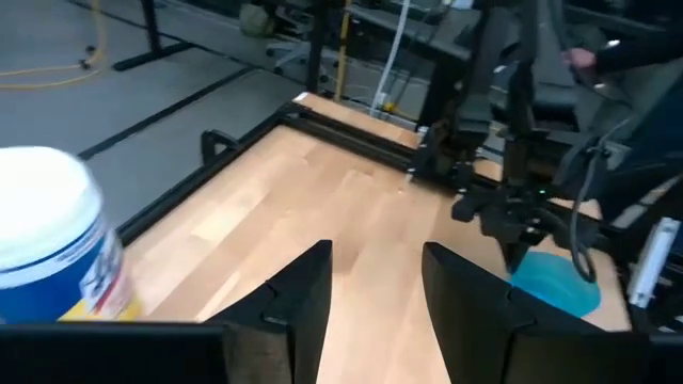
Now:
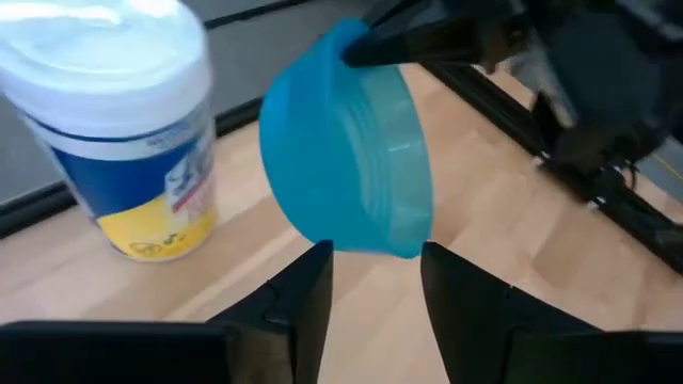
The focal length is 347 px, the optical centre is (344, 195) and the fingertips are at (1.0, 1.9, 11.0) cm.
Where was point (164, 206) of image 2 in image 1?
[85, 310]
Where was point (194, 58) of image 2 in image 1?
[82, 187]
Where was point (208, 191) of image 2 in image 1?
[126, 285]
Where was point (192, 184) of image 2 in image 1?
[108, 283]
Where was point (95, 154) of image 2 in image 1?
[10, 282]
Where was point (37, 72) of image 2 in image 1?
out of view
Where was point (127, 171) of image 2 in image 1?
[41, 288]
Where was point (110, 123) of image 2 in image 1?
[20, 254]
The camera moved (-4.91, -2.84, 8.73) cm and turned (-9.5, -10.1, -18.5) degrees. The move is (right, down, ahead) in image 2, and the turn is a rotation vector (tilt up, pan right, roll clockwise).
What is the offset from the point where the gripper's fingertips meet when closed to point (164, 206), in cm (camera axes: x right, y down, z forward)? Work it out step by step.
In image 1: (85, 310)
Lens distortion: small
With the camera's turn undone = (85, 310) rotated by (9.5, 10.1, 18.5) degrees = (162, 174)
Disparity in y = 174 - 206 = -32 px
Pixels from centre = 174 - 195 = -21 px
Depth = (focal length * move down - pixels from centre * move ahead) / disparity = (347 * (-2.84) - (-21) * 8.73) / (-32) = (-985.48 - (-183.33)) / (-32) = -802.15 / (-32) = 25.1 cm
Right of the camera = (x - centre x) * depth / focal length = (164 - 344) * 25.1 / 347 = -13.0 cm
Down from the camera = (y - centre y) * depth / focal length = (206 - 195) * 25.1 / 347 = 0.8 cm
Offset = (right, down, depth) - fingertips = (-13.0, 0.8, 25.1) - (1.0, 1.9, 11.0) = (-14.0, -1.1, 14.1) cm
Would the fingertips close on that exact spot? no
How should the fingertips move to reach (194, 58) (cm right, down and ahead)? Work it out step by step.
In image 1: (82, 187)
Lens distortion: small, but there's too little parallax to triangulate reliably
Estimated depth ~ 19.6 cm
Right of the camera = (x - centre x) * depth / focal length = (194 - 344) * 19.6 / 347 = -8.5 cm
Down from the camera = (y - centre y) * depth / focal length = (58 - 195) * 19.6 / 347 = -7.7 cm
Offset = (right, down, depth) - fingertips = (-8.5, -7.7, 19.6) - (1.0, 1.9, 11.0) = (-9.5, -9.6, 8.6) cm
Would the fingertips close on that exact spot? no
